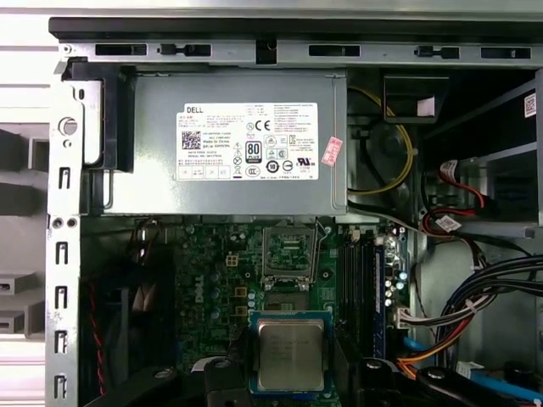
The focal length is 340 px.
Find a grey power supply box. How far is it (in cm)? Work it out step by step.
Location: (232, 142)
Endpoints: (226, 68), (226, 213)
Size in the image = 213 - 68 = 145 px
Real size ~ 7.9 cm
Depth = focal length * real size / size in the image = 340 * 7.9 / 145 = 18.5 cm
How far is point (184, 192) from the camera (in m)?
0.18
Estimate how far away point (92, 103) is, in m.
0.17
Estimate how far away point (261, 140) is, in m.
0.18
